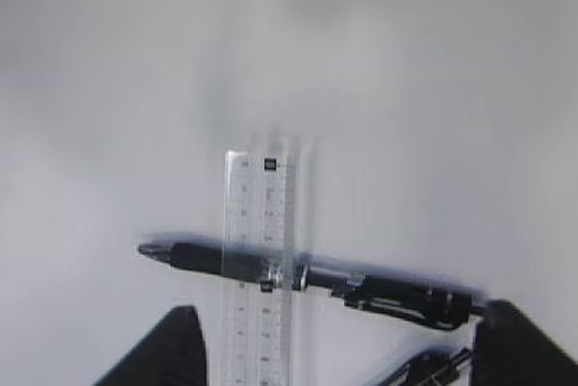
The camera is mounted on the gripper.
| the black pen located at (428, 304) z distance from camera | 0.278 m |
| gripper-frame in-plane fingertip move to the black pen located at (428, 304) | 0.039 m to the right, 0.088 m down |
